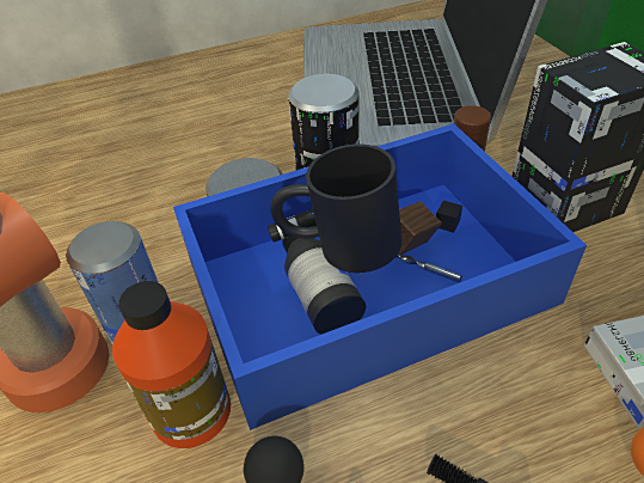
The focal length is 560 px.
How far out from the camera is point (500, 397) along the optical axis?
44.8 cm

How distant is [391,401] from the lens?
0.451 meters

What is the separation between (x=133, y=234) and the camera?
0.409m

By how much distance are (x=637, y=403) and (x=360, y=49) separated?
2.060 ft

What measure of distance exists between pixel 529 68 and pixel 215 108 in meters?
0.452

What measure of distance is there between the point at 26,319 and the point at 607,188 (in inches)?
20.56

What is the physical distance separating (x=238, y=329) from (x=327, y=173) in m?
0.161

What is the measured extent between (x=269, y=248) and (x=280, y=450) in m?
0.239

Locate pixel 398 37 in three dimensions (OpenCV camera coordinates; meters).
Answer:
(0.118, -0.316, 0.878)

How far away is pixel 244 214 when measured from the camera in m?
0.548

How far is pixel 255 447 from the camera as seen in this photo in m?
0.389

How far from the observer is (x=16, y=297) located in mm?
395

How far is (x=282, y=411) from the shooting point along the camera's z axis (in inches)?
17.34

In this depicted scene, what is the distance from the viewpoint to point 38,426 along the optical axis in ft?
1.479

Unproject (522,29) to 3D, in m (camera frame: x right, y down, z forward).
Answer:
(0.213, -0.225, 0.600)

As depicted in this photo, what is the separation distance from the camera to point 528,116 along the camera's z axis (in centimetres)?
53.6

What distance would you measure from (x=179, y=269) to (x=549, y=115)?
380 mm

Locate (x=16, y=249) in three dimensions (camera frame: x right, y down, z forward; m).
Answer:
(-0.204, 0.005, 0.375)
